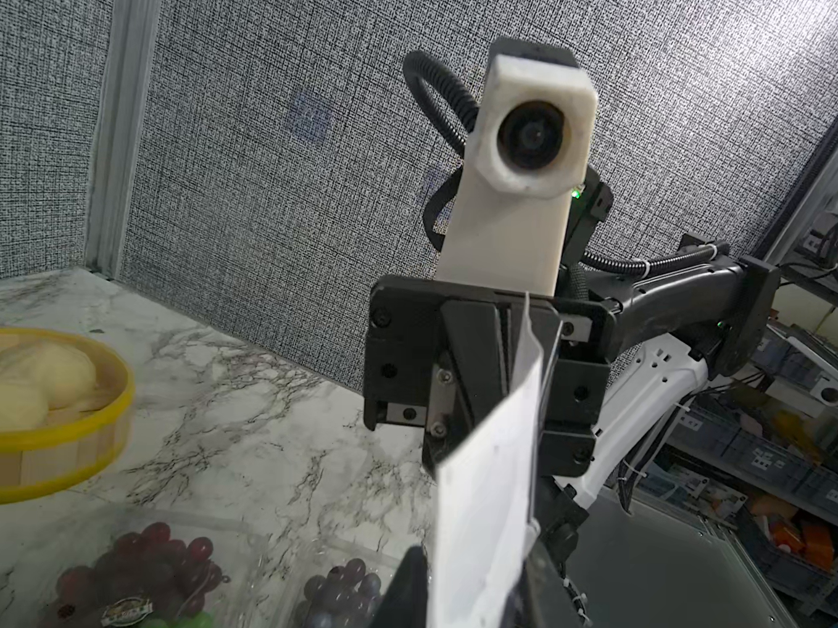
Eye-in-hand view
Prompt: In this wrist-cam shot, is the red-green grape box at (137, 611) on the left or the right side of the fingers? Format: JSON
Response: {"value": "left"}

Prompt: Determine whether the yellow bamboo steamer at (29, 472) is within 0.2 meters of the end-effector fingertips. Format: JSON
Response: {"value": false}

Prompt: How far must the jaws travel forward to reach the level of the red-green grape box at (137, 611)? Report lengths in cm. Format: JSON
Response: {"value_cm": 9.2}

